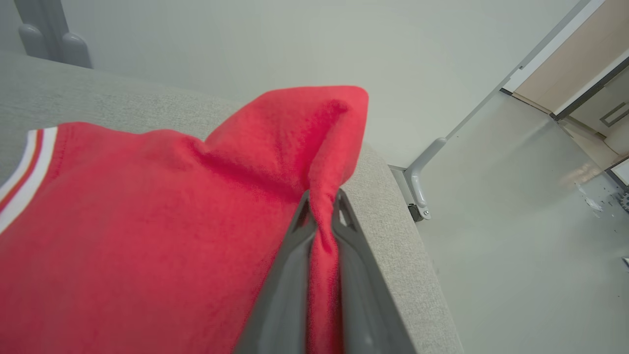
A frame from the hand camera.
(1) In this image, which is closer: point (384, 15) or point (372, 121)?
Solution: point (384, 15)
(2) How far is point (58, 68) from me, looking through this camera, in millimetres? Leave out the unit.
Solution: 222
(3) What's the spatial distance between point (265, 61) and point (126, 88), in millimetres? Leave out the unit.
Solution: 338
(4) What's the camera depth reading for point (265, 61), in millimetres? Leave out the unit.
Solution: 524
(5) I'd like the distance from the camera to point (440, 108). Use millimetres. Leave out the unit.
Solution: 677
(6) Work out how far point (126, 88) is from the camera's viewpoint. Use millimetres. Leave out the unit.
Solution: 238
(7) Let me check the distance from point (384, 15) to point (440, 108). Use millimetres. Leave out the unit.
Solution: 319
